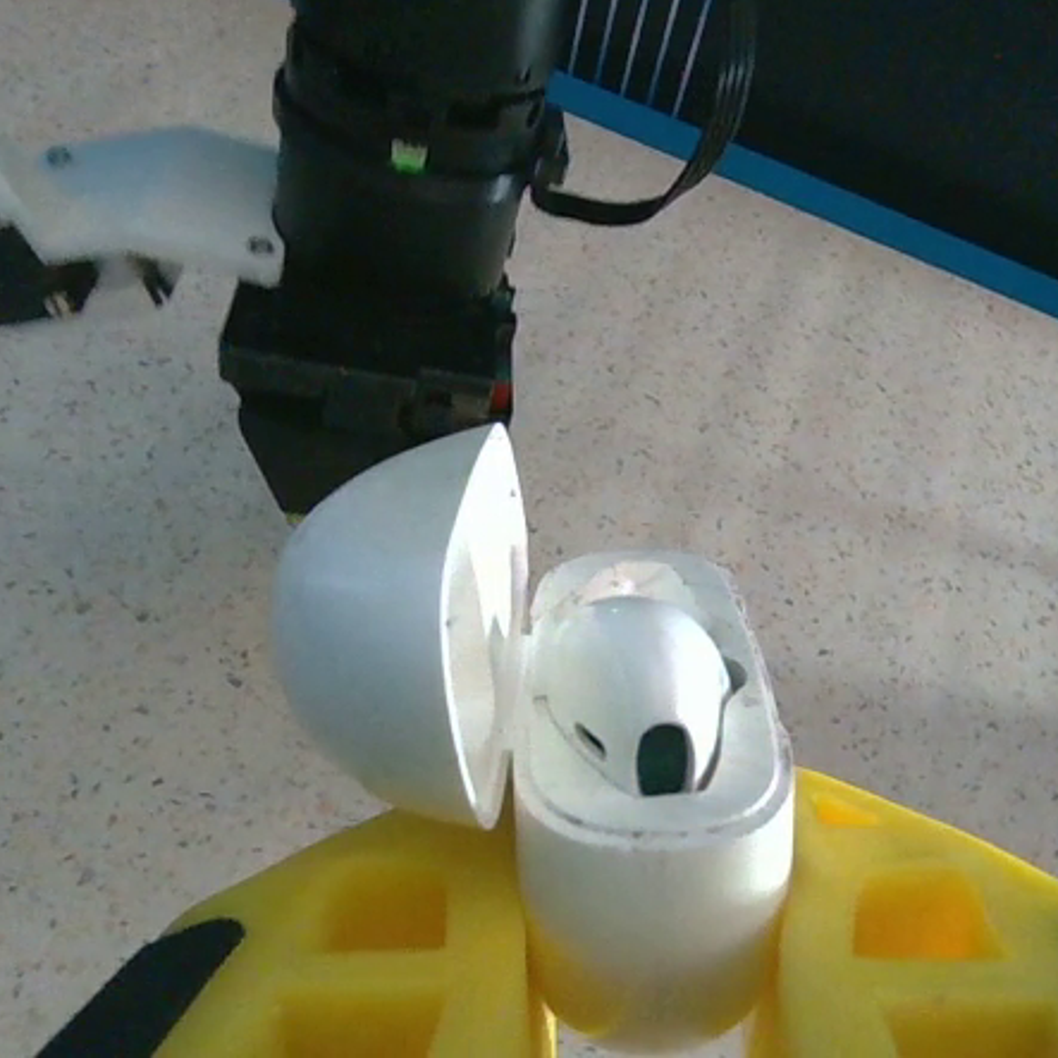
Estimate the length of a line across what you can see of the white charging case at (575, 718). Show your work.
Physical size ≈ 4.5 cm
Edges: (363, 476), (772, 943)
Size in pixels = √((772 - 363)² + (943 - 476)²) = 621 px
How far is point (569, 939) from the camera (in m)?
0.06
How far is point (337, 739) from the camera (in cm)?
6.0
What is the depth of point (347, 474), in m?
0.24
